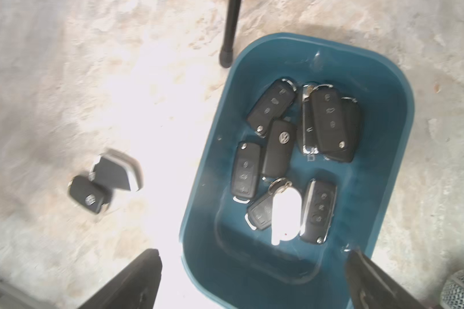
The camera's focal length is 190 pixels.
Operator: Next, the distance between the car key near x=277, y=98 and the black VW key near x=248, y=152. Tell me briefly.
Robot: Close to 7.0 centimetres.
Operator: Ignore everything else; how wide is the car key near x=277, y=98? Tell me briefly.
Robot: 3.3 centimetres wide.
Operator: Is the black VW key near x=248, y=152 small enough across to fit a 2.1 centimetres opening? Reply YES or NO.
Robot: NO
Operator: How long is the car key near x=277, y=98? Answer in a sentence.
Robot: I make the car key near x=277, y=98 about 7.1 centimetres.
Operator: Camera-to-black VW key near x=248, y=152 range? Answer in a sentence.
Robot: I'd estimate 23.6 centimetres.
